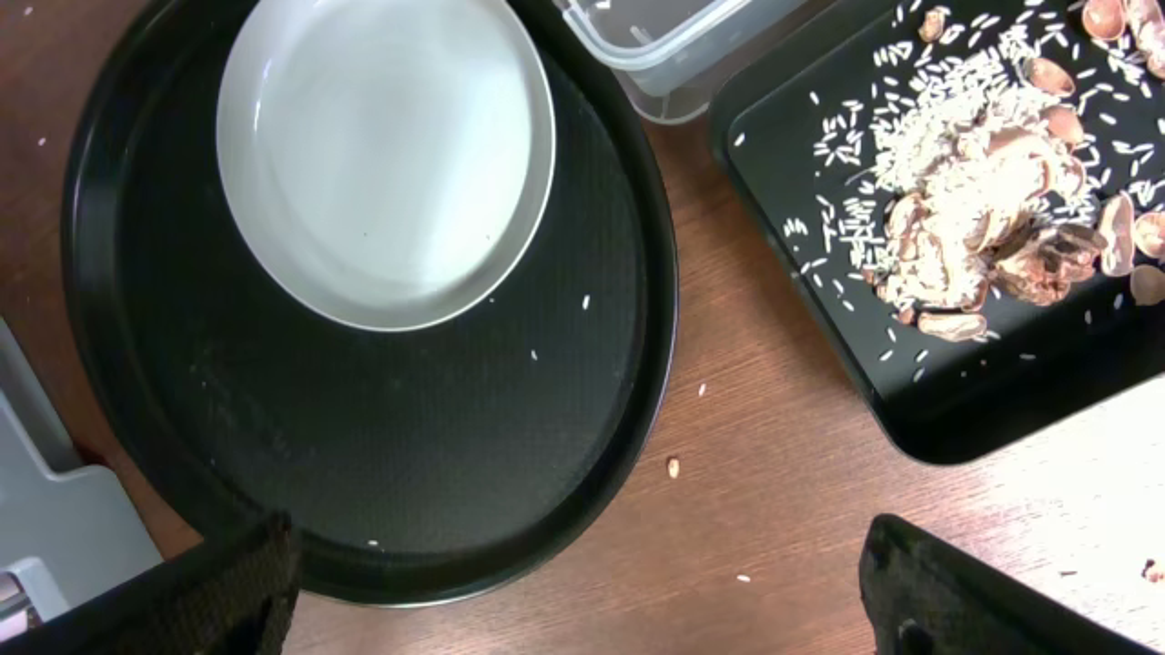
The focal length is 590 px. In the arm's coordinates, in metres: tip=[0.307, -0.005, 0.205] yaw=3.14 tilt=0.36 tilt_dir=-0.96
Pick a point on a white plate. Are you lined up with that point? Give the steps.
White plate: at (386, 110)
Going straight down, the gripper lands at: (665, 345)
Error right in the picture ≈ -0.147 m
Error up in the picture ≈ 0.117 m
Picture right, in the arm's axes = (cos(yaw), sin(yaw)) = (cos(3.14), sin(3.14)) = (-1.000, 0.002)
Picture up, in the arm's axes = (-sin(yaw), cos(yaw)) = (-0.002, -1.000)
Move = error right · picture right + error up · picture up = -0.147 · (-1.000, 0.002) + 0.117 · (-0.002, -1.000) = (0.147, -0.117) m
Target = tip + move = (0.307, -0.005) + (0.147, -0.117) = (0.454, -0.122) m
Length of the move = √(0.147² + (-0.117)²) = 0.188 m
Lined up (within 0.02 m)? 0.188 ≥ 0.02, so no
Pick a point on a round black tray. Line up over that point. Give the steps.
Round black tray: at (439, 443)
Going straight down, the gripper lands at: (665, 345)
Error right in the picture ≈ -0.126 m
Error up in the picture ≈ -0.063 m
Picture right, in the arm's axes = (cos(yaw), sin(yaw)) = (cos(3.14), sin(3.14)) = (-1.000, 0.002)
Picture up, in the arm's axes = (-sin(yaw), cos(yaw)) = (-0.002, -1.000)
Move = error right · picture right + error up · picture up = -0.126 · (-1.000, 0.002) + (-0.063) · (-0.002, -1.000) = (0.126, 0.063) m
Target = tip + move = (0.307, -0.005) + (0.126, 0.063) = (0.433, 0.058) m
Length of the move = √(0.126² + 0.063²) = 0.141 m
Lined up to begin with (within 0.02 m)? 0.141 ≥ 0.02, so no
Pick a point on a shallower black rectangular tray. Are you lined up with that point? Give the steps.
Shallower black rectangular tray: at (960, 397)
Going straight down, the gripper lands at: (665, 345)
Error right in the picture ≈ 0.134 m
Error up in the picture ≈ -0.021 m
Picture right, in the arm's axes = (cos(yaw), sin(yaw)) = (cos(3.14), sin(3.14)) = (-1.000, 0.002)
Picture up, in the arm's axes = (-sin(yaw), cos(yaw)) = (-0.002, -1.000)
Move = error right · picture right + error up · picture up = 0.134 · (-1.000, 0.002) + (-0.021) · (-0.002, -1.000) = (-0.134, 0.021) m
Target = tip + move = (0.307, -0.005) + (-0.134, 0.021) = (0.173, 0.016) m
Length of the move = √((-0.134)² + 0.021²) = 0.136 m
Lined up (within 0.02 m)? 0.136 ≥ 0.02, so no
